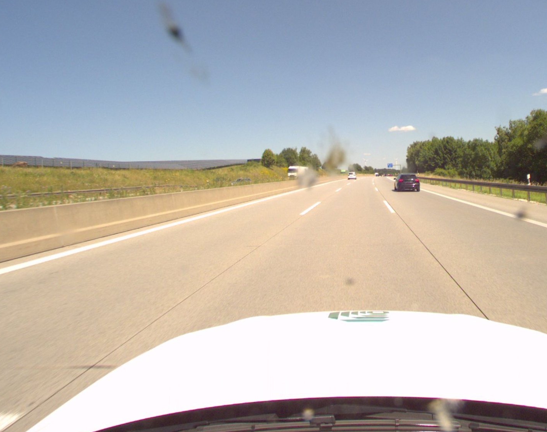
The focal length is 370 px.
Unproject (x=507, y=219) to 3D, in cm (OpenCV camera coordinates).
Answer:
(733, 17, 1060)

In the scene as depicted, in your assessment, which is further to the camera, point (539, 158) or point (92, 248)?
point (539, 158)

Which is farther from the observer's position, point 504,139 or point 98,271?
point 504,139

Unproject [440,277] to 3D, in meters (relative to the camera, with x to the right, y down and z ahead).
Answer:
(2.38, 0.88, 5.08)

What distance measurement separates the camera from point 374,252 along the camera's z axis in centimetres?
697

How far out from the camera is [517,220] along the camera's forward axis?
33.3 ft

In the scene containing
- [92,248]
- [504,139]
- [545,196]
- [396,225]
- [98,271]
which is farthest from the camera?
[504,139]

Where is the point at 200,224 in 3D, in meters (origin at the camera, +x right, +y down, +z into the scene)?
(-2.07, 0.21, 12.19)

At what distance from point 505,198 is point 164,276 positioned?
1847 centimetres

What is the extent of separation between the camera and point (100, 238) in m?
10.4

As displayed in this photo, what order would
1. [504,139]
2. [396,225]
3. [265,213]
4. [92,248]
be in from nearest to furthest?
[92,248], [396,225], [265,213], [504,139]

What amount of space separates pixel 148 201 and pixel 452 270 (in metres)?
9.99

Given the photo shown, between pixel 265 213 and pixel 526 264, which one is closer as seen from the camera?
pixel 526 264

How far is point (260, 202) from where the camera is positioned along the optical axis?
20.4 meters

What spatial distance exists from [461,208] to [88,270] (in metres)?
12.7

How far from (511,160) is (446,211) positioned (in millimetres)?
44329

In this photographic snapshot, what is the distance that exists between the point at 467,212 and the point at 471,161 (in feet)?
129

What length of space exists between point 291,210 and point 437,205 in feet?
21.1

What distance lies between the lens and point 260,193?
24.8 m

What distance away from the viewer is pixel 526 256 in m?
5.96

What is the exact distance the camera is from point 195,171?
3090 inches

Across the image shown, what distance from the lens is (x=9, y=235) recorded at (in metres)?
8.36

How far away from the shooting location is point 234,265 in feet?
21.8
